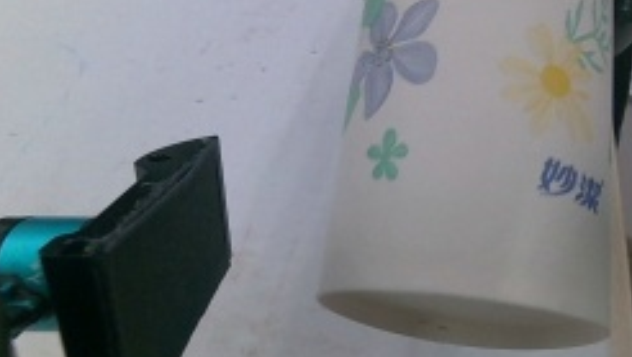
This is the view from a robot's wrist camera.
range to the surface at (26, 78) = 35.9 centimeters
the surface at (37, 88) z-depth = 35.1 centimeters
camera range to the surface at (625, 160) = 96.0 centimeters
deeper of the surface at (584, 170) and the surface at (44, 168) = the surface at (44, 168)
nearer item, the surface at (450, 186) vs the surface at (286, 250) = the surface at (450, 186)
the surface at (450, 186) to the surface at (37, 88) straight line = 33.4 centimeters
